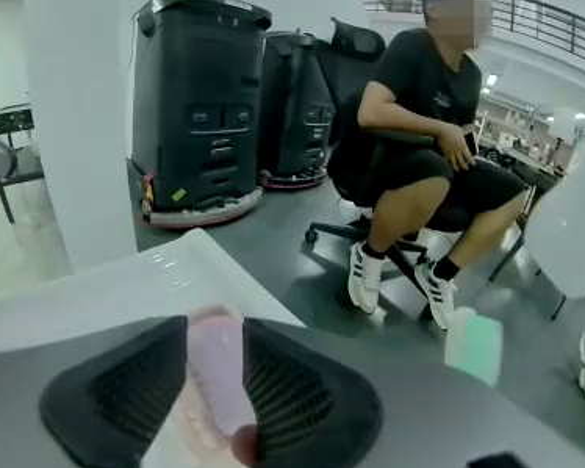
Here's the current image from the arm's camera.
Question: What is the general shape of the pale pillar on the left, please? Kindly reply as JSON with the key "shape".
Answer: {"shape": "rectangular"}

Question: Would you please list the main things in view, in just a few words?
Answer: Gripper, pinkish object, white surface, person, chair, machines, pillar

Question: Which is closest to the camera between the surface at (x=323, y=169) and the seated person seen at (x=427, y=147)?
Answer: That's the seated person seen at (x=427, y=147).

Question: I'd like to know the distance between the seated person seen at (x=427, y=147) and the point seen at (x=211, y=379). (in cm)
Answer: About 75.3 cm, straight-line.

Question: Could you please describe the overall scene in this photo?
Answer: The photo shows an indoor workspace with a dark floor, where a person in dark clothes sits on an office chair. Two large dark machines stand behind, near a white pillar. In the foreground, two black gripper jaws are on either side of a pinkish object above a white surface.

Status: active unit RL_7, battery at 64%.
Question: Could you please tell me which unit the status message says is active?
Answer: The active unit is RL_7.

